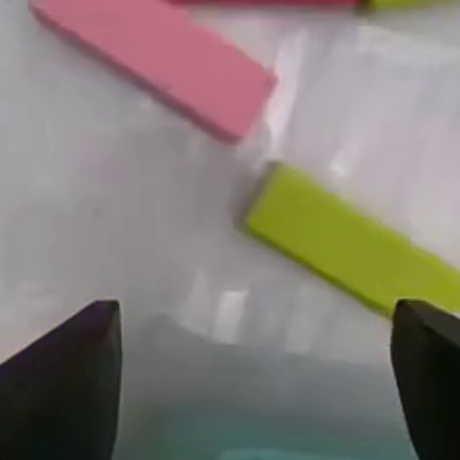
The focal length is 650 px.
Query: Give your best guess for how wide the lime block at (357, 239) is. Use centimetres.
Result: ~2.4 centimeters
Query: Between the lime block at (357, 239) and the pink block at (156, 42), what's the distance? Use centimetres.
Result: ~8.6 centimeters
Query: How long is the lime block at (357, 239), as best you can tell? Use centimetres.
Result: ~7.4 centimeters
